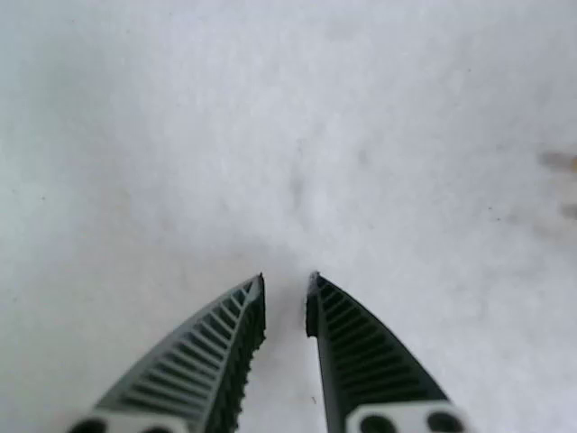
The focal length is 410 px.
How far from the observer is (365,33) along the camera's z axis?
128 millimetres

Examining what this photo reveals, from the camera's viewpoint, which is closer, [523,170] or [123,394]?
[123,394]

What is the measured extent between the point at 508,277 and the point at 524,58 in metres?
0.065

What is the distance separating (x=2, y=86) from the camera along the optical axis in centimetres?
15.1

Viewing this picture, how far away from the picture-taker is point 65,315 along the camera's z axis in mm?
146

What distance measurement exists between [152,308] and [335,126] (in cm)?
8.7

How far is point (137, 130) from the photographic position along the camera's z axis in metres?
0.141

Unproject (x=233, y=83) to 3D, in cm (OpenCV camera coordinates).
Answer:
(-1.8, -4.4, 13.5)

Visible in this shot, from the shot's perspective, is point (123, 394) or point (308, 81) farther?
point (308, 81)

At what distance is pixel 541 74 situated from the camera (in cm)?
11.9

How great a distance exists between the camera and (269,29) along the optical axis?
133 mm

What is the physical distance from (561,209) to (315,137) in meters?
0.075

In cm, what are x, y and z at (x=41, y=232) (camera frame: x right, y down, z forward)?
(-8.9, 0.6, 14.8)

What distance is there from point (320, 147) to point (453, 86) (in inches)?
1.72

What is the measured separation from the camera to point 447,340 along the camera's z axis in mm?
124

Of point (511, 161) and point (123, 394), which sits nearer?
point (123, 394)

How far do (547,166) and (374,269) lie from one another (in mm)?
58

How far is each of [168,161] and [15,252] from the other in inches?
2.67

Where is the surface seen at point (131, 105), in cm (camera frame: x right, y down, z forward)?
(-5.4, -3.9, 14.2)

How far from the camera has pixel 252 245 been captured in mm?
134

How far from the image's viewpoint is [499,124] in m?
0.121
